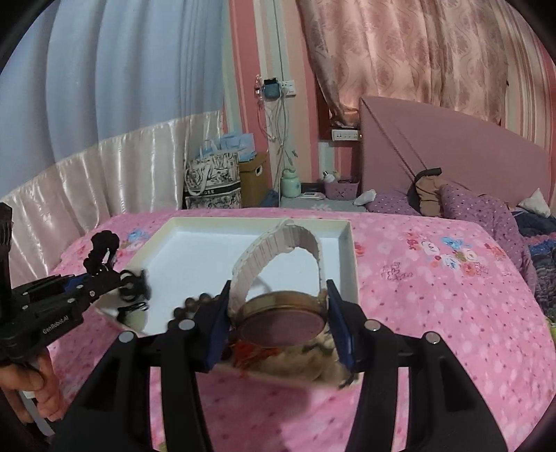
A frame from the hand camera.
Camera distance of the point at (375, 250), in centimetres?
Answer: Estimated at 29.6 centimetres.
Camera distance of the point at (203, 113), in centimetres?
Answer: Estimated at 99.0 centimetres.
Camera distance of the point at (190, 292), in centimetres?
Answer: Estimated at 26.6 centimetres.
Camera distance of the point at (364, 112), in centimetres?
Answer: Estimated at 90.8 centimetres.
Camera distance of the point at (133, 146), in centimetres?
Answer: Estimated at 56.0 centimetres.
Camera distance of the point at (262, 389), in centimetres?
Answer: Estimated at 15.6 centimetres.
